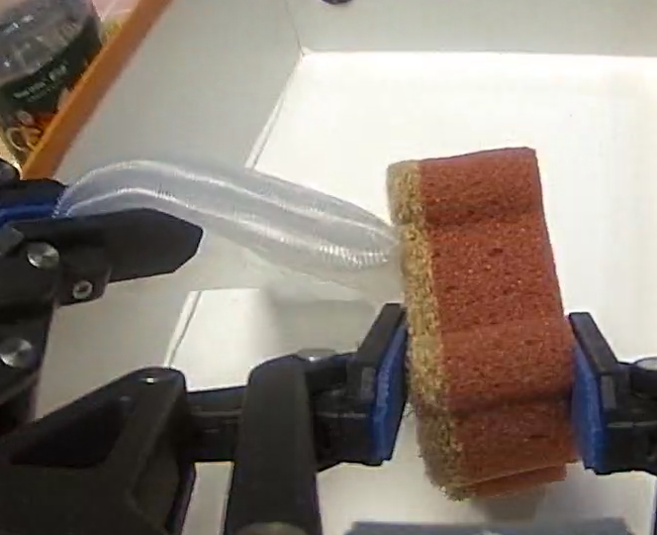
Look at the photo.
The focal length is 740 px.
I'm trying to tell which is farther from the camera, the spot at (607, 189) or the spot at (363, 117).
The spot at (363, 117)
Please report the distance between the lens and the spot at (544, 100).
13.5 inches
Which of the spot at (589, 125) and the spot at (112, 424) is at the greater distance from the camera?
The spot at (589, 125)
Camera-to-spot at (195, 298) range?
12.7 inches
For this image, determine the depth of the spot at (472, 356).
5.0 inches
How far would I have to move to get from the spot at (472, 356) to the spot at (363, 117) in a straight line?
10.1 inches
